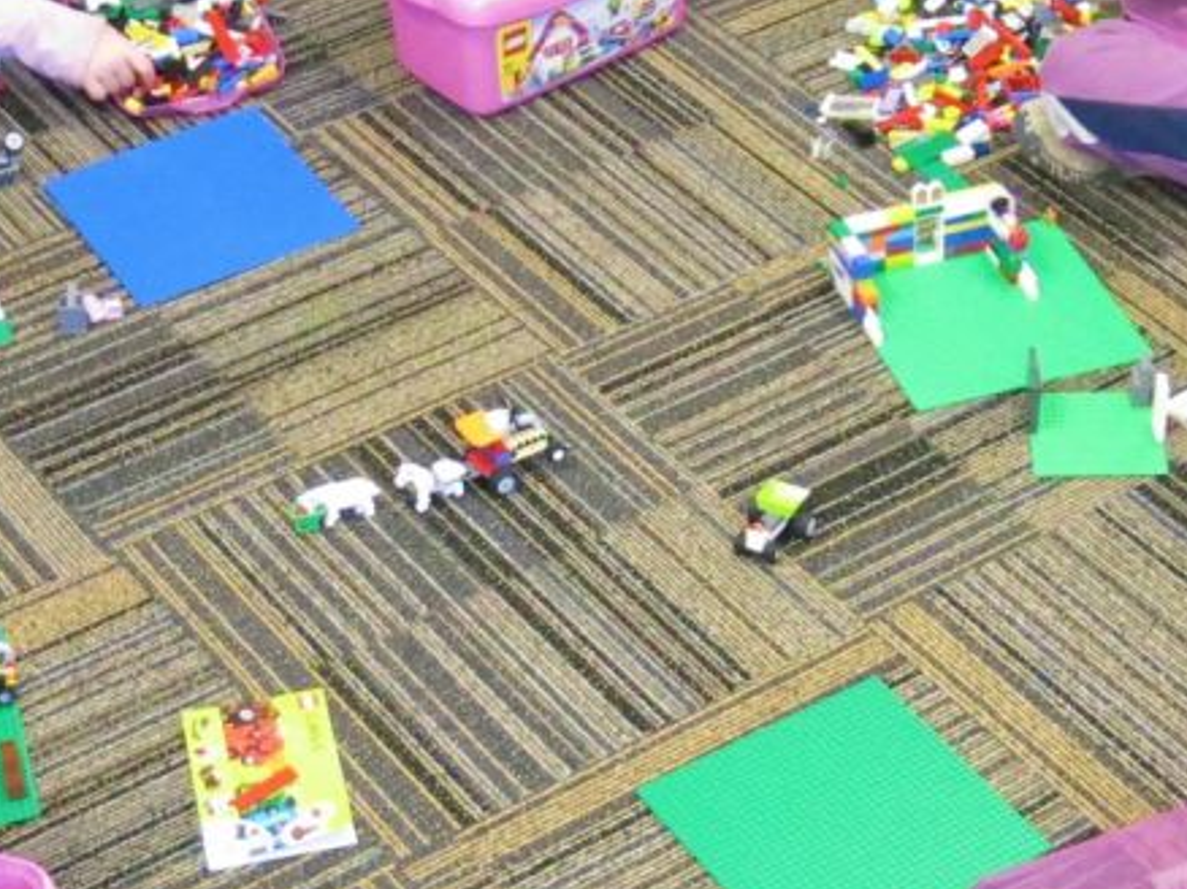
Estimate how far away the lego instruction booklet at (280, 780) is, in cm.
260.9
